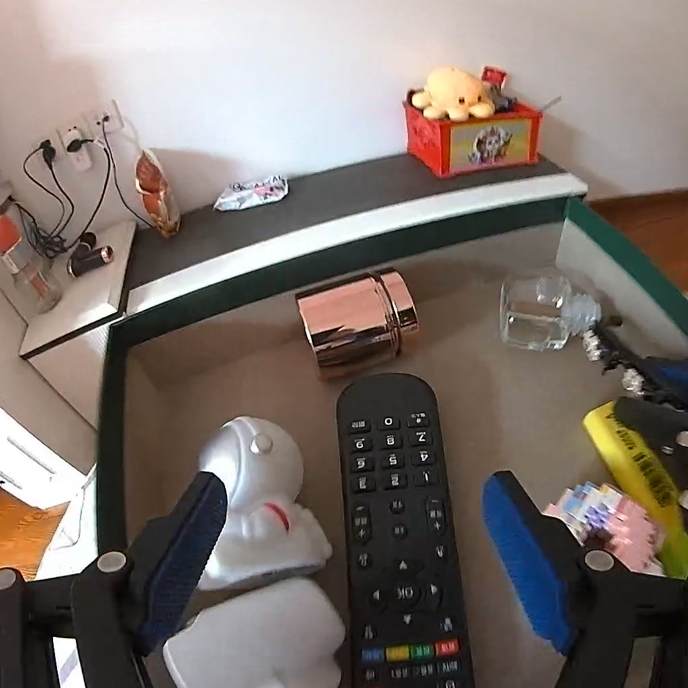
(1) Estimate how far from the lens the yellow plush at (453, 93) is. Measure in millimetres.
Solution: Approximately 800 millimetres.
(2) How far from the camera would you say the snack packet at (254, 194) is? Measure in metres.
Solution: The camera is 0.967 metres from the snack packet at (254, 194).
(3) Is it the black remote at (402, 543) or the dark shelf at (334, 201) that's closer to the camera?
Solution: Going with the black remote.
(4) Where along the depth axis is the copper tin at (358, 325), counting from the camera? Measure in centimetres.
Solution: The depth is 18.5 centimetres.
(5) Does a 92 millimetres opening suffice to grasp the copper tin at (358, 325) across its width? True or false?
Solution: True.
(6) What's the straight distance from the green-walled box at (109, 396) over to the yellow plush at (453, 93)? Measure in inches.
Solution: I get 38.6 inches.
